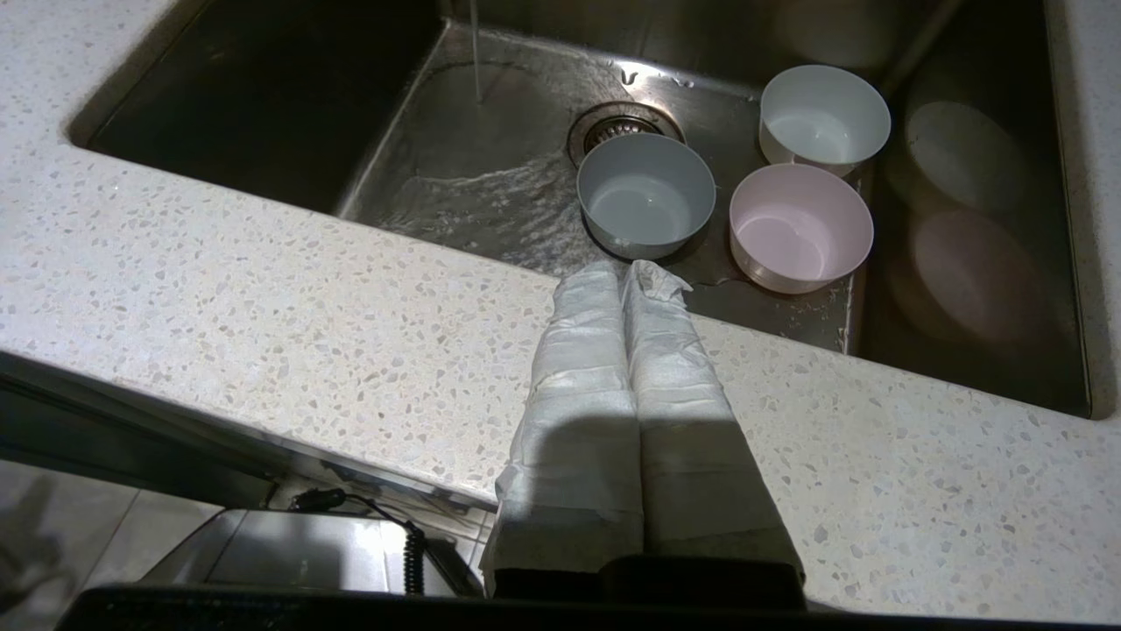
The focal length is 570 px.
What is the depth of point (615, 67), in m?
0.617
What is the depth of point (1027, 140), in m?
0.346
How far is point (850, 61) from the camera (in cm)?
55.5
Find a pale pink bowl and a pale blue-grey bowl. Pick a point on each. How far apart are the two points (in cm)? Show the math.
Pale pink bowl: pixel (801, 227), depth ≈ 53.2 cm
Pale blue-grey bowl: pixel (646, 195), depth ≈ 54.2 cm
Offset in the image plane ≈ 14.9 cm
Depth offset = 54.2 - 53.2 = 1.0 cm
Straight-line distance = √(offset in the image plane² + depth offset²) = √(14.9² + 1.0²) = 14.9 cm
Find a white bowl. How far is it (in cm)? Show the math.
Location: (822, 116)
Opposite edges: (759, 106), (890, 132)
Apparent span = √((890 - 759)² + (132 - 106)²) = 134 px
Real span ≈ 12.4 cm
Distance from the camera = focal length × real span / apparent span = 570 × 12.4 / 134 = 52.7 cm
